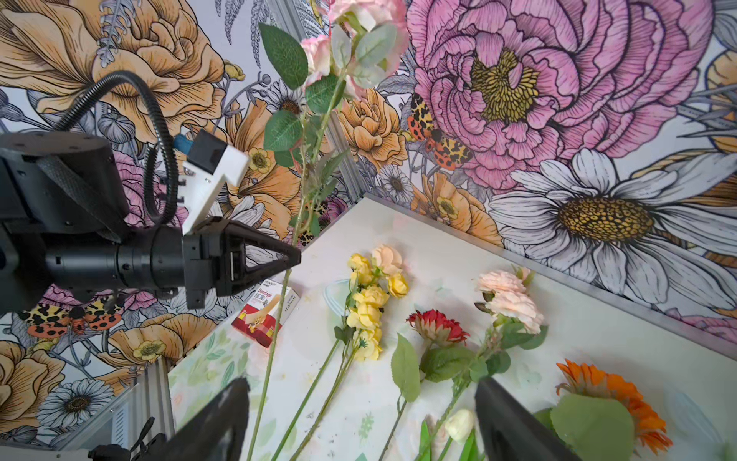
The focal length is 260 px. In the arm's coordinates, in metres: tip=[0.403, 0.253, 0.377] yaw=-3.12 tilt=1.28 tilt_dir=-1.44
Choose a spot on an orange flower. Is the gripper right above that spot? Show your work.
Orange flower: pixel (605, 390)
Where the gripper would land: below the image
Gap right in the image ≈ 0.191 m
Gap up in the image ≈ 0.071 m
Image right, in the arm's axes = (cos(yaw), sin(yaw)) = (cos(-3.12), sin(-3.12)) = (-1.000, -0.022)
Image up, in the arm's axes = (-sin(yaw), cos(yaw)) = (0.022, -1.000)
Move = gap right · image right + gap up · image up = 0.191 · (-1.000, -0.022) + 0.071 · (0.022, -1.000) = (-0.189, -0.075) m
Goal = tip + move = (0.403, 0.253) + (-0.189, -0.075) = (0.214, 0.178) m
Length of the move = √((-0.189)² + (-0.075)²) = 0.203 m
Lined up (within 0.02 m)? 0.203 ≥ 0.02, so no
